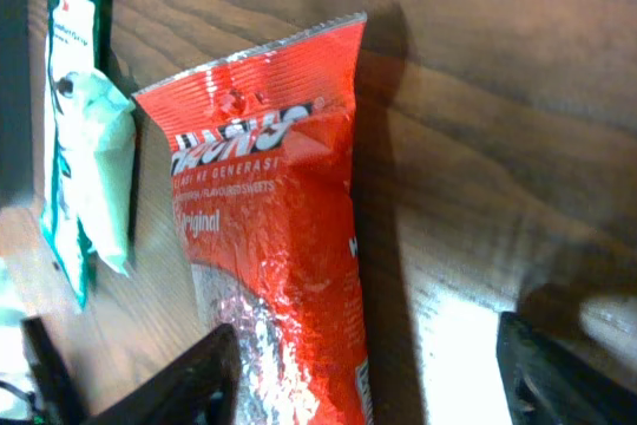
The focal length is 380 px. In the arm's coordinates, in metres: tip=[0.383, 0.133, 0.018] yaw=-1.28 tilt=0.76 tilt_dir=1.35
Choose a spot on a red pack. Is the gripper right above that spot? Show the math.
Red pack: pixel (253, 112)
Spot straight below the gripper: (421, 317)
Offset right in the image ≈ -0.051 m
Offset up in the image ≈ 0.064 m
Image right, in the arm's axes = (cos(yaw), sin(yaw)) = (cos(-1.28), sin(-1.28)) = (0.287, -0.958)
Image up, in the arm's axes = (-sin(yaw), cos(yaw)) = (0.958, 0.287)
Move = offset right × image right + offset up × image up = -0.051 × (0.287, -0.958) + 0.064 × (0.958, 0.287) = (0.047, 0.067) m
Goal = tip + move = (0.383, 0.133) + (0.047, 0.067) = (0.430, 0.200) m
Distance to move = √(0.047² + 0.067²) = 0.082 m
Lined up (within 0.02 m)? 0.082 ≥ 0.02, so no
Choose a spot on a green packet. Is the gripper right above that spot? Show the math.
Green packet: pixel (87, 108)
Spot straight below the gripper: (421, 317)
Offset right in the image ≈ -0.222 m
Offset up in the image ≈ 0.085 m
Image right, in the arm's axes = (cos(yaw), sin(yaw)) = (cos(-1.28), sin(-1.28)) = (0.287, -0.958)
Image up, in the arm's axes = (-sin(yaw), cos(yaw)) = (0.958, 0.287)
Move = offset right × image right + offset up × image up = -0.222 × (0.287, -0.958) + 0.085 × (0.958, 0.287) = (0.018, 0.237) m
Goal = tip + move = (0.383, 0.133) + (0.018, 0.237) = (0.401, 0.370) m
Distance to move = √(0.018² + 0.237²) = 0.238 m
Lined up (within 0.02 m)? 0.238 ≥ 0.02, so no
